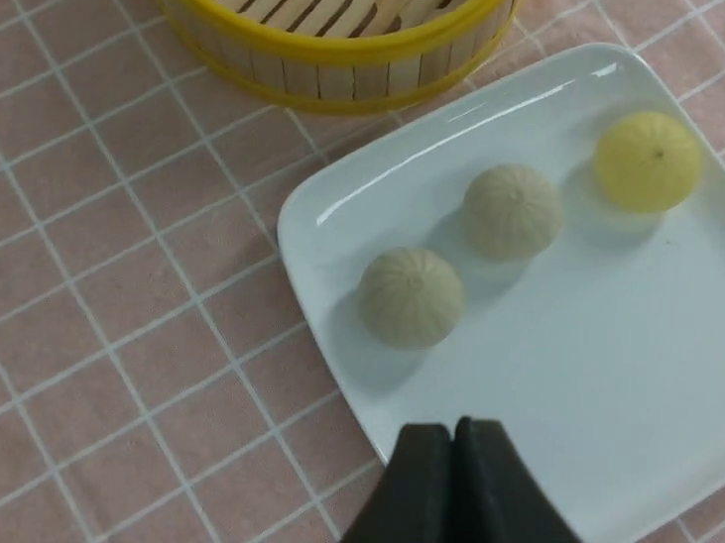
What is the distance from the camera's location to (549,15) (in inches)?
20.70

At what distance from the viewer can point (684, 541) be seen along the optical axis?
1.397 feet

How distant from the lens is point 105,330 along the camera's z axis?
0.458 metres

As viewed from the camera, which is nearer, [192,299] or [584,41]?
[192,299]

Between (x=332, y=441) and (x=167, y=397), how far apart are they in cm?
8.4

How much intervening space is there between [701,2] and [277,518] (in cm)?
38.7

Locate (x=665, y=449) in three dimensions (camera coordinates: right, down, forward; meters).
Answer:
(0.150, 0.088, 0.439)

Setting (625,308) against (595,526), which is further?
(625,308)

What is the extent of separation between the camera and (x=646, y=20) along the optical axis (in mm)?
527

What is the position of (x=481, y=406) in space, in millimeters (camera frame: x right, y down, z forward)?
(59, 67, 444)

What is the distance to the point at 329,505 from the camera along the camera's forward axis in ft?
1.420

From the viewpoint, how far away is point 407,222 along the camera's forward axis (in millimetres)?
475

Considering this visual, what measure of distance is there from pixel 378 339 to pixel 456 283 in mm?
50

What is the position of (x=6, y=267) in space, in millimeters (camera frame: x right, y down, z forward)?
(-180, -2, 468)

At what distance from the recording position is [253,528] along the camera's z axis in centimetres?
42.9

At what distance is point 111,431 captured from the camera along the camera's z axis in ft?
1.450

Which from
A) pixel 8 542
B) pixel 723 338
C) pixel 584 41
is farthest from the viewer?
pixel 584 41

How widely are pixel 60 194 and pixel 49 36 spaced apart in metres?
0.098

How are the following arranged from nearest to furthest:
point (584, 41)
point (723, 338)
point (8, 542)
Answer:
1. point (8, 542)
2. point (723, 338)
3. point (584, 41)

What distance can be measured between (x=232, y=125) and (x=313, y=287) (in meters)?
0.112

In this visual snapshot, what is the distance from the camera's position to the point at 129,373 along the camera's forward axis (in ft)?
1.482

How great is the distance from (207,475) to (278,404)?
46 millimetres

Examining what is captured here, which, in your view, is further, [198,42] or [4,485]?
[198,42]
